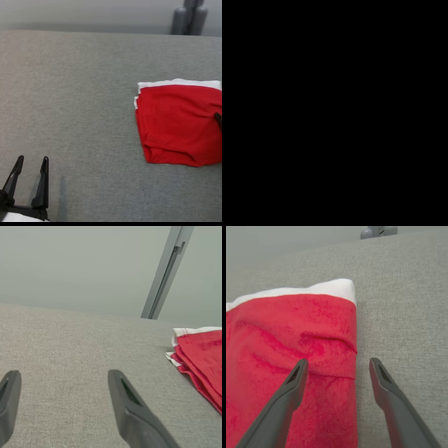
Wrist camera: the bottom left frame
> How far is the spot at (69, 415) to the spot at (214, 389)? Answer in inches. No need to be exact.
Around 7 in
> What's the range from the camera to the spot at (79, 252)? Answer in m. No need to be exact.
Around 0.68 m
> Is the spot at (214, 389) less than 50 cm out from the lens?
Yes
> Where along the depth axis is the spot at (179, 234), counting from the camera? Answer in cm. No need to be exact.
Around 72 cm
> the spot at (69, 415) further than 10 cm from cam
Yes
